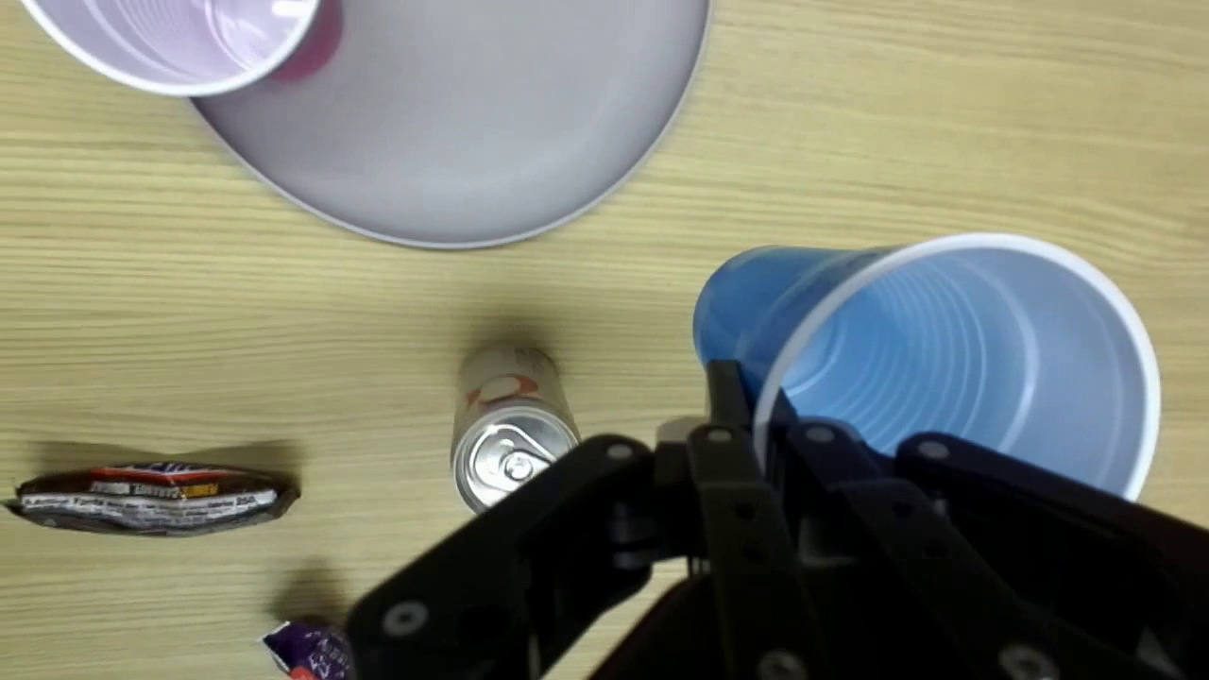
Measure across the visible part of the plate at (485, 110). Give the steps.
Real span ≈ 22.4 cm
Edges: (208, 124), (670, 124)
Apparent span = 670 - 208 = 462 px
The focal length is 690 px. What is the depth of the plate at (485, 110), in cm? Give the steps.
Depth = focal length × real span / apparent span = 690 × 22.4 / 462 = 33.5 cm
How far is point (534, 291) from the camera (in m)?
0.382
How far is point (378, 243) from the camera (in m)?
0.360
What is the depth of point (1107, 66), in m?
0.419
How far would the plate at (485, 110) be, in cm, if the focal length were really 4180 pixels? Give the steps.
Depth = focal length × real span / apparent span = 4180 × 22.4 / 462 = 202.7 cm
